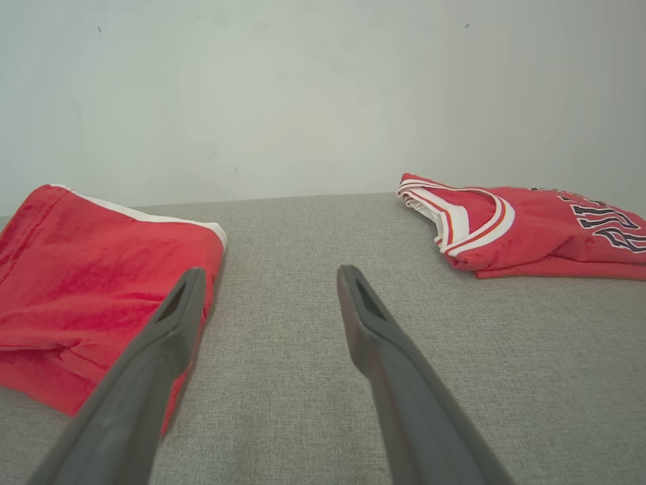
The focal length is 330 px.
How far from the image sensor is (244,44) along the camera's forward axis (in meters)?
0.534

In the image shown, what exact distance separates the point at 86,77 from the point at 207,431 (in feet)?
2.088

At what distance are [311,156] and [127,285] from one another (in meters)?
0.448

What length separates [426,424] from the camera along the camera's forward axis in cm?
6.3

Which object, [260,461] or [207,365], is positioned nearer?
[260,461]

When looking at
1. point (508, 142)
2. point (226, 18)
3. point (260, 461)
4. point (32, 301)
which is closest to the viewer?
point (260, 461)

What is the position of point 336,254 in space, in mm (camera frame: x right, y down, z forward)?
(12, 11, 315)

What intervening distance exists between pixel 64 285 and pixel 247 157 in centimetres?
44.3

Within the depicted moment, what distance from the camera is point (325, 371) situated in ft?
0.670

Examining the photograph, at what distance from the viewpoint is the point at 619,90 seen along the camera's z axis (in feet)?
1.944

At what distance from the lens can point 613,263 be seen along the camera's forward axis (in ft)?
0.978

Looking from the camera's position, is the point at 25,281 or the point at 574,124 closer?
the point at 25,281

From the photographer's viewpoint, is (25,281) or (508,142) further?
(508,142)

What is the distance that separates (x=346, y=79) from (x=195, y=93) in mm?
255

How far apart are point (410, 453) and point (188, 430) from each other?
6.08 inches

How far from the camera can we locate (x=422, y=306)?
256 mm

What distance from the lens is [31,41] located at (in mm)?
507

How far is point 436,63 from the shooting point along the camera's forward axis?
564mm

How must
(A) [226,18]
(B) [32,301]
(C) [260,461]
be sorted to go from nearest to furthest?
1. (C) [260,461]
2. (B) [32,301]
3. (A) [226,18]

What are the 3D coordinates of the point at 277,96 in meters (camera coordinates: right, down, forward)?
(-0.077, -0.245, 0.570)

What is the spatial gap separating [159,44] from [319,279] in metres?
0.503

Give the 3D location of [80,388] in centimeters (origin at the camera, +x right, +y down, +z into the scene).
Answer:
(-13.8, 8.3, 16.6)

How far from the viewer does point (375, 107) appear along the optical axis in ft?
1.927
